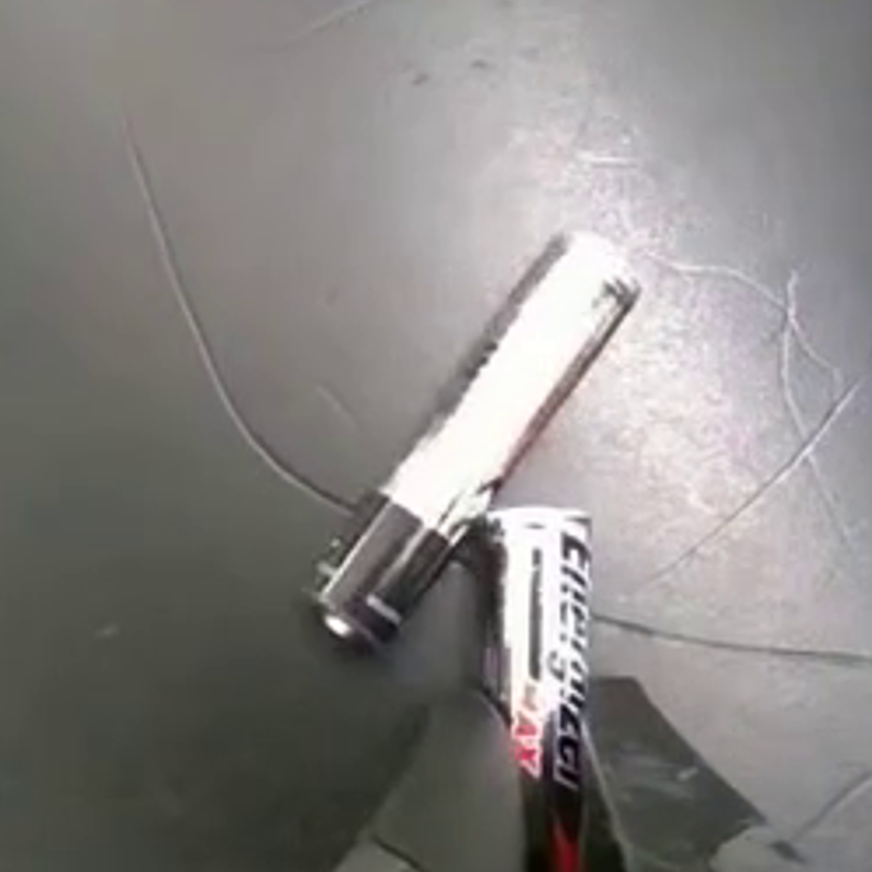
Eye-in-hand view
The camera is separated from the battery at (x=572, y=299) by 98 mm.
